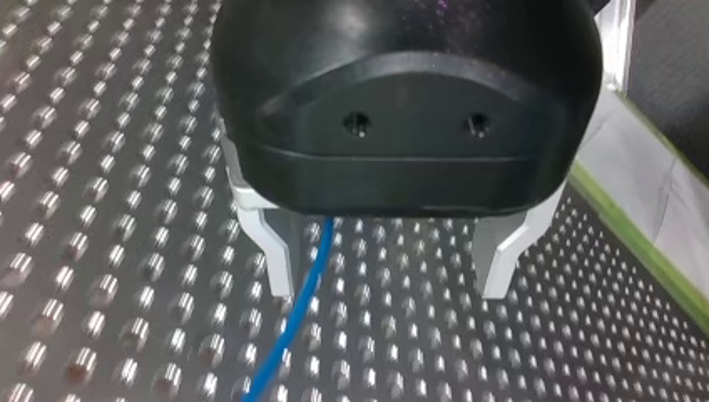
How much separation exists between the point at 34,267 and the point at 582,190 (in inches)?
15.45

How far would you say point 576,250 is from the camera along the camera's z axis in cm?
36.9

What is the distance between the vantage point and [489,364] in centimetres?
26.3

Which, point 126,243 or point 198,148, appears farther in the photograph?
point 198,148

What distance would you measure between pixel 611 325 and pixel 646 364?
34mm

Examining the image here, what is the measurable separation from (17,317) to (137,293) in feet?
0.123

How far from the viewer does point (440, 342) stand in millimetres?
253

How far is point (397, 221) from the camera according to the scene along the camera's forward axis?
0.282 metres

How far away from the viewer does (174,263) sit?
20.1 cm

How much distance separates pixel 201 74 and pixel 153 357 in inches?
5.91

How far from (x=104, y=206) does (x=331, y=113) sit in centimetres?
15.3

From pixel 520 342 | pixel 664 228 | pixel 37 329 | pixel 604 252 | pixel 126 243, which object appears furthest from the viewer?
pixel 664 228

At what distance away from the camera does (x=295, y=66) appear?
0.247 ft

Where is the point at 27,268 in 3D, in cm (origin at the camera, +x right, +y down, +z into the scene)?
(-11.2, 1.8, 17.2)

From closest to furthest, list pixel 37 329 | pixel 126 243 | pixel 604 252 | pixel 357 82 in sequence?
pixel 357 82 → pixel 37 329 → pixel 126 243 → pixel 604 252

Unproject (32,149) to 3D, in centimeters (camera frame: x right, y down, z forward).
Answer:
(-12.6, -2.6, 19.5)

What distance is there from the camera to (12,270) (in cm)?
17.0

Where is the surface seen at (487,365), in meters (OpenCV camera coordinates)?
(0.065, 0.076, 0.262)

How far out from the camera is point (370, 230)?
0.879ft

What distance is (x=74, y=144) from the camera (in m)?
0.206

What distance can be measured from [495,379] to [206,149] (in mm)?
183

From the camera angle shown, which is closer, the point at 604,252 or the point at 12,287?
the point at 12,287

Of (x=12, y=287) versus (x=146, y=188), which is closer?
(x=12, y=287)
